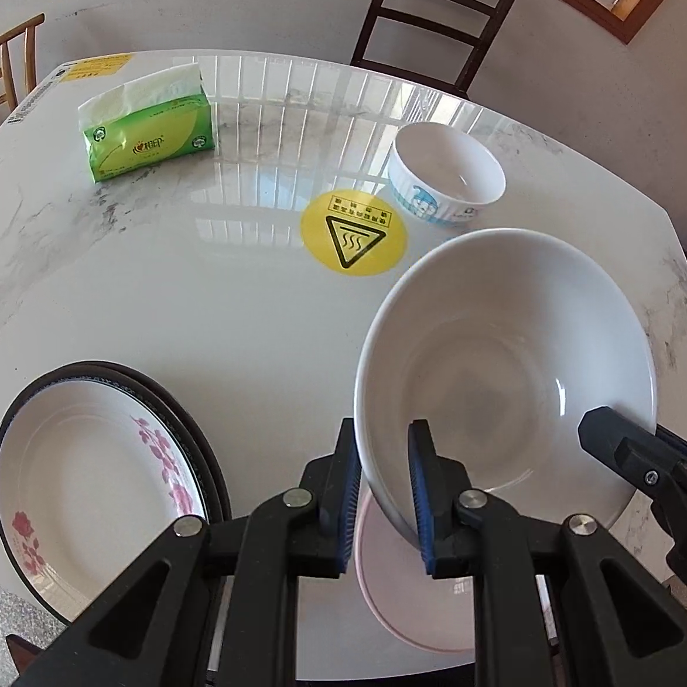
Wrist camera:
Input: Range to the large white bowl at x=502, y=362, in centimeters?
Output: Close to 15.0 cm.
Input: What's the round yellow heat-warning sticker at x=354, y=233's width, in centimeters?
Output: The round yellow heat-warning sticker at x=354, y=233: about 9.9 cm.
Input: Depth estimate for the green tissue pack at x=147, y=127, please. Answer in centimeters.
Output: 23.6 cm.
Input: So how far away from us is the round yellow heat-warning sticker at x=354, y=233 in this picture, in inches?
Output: The depth is 12.4 in.
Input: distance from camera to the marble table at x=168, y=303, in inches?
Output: Estimated at 9.5 in.
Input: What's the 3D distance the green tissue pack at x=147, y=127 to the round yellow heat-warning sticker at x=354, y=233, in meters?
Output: 0.226 m
